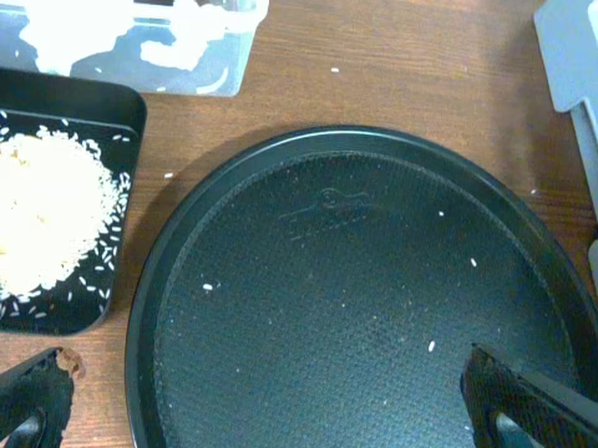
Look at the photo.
Question: Using depth, how far is the surface at (x=297, y=214) from the surface at (x=87, y=122)? Don't use digits.
Answer: Nineteen centimetres

Question: What's the distance from my viewpoint to the surface at (x=87, y=122)? Don't use digits.
Answer: Thirty-two centimetres

Question: Please tell me the depth of the surface at (x=297, y=214) as seen from the camera. Don't use digits.
Answer: Thirty-three centimetres

Question: What is the depth value of the surface at (x=396, y=193)? Don't use digits.
Answer: Thirty-six centimetres

Question: The surface at (x=295, y=380) is how far from the camera? Don't use digits.
Answer: Twenty-eight centimetres

Question: How far away does the surface at (x=550, y=337) sit from the point where this was shot? Don't use digits.
Answer: Thirty-five centimetres

